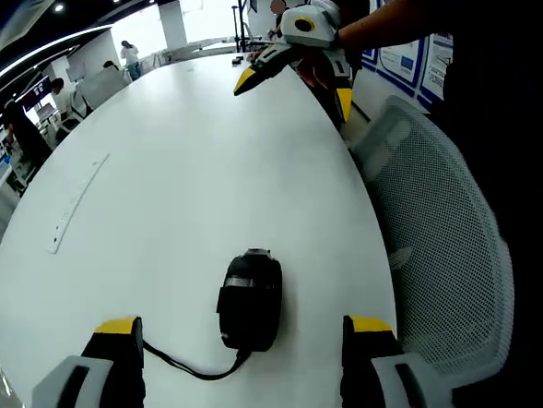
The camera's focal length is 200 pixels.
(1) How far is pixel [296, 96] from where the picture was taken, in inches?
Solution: About 21.8in.
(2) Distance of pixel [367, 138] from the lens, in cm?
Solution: About 34.3cm.
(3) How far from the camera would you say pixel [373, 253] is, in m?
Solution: About 0.234m.
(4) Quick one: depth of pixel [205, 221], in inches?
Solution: About 10.1in.
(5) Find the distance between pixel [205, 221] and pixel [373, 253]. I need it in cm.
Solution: About 23.6cm.
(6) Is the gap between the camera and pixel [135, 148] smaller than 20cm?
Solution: No.
